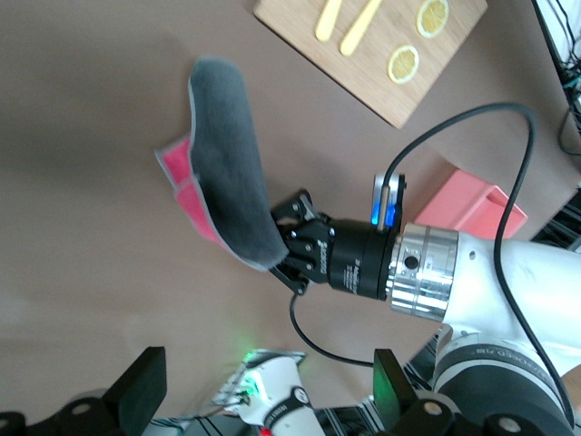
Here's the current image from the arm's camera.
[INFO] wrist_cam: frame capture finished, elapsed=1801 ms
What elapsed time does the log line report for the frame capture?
The log line reports an elapsed time of 1801 ms.
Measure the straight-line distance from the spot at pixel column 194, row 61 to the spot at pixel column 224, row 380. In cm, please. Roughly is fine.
77 centimetres
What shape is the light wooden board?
Rectangular with rounded corners
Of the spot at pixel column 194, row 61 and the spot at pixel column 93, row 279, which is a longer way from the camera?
the spot at pixel column 93, row 279
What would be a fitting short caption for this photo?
Robot arm gripping grey and pink fabric
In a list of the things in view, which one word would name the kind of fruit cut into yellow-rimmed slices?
Citrus
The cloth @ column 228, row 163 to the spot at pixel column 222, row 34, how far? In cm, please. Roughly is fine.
17 centimetres
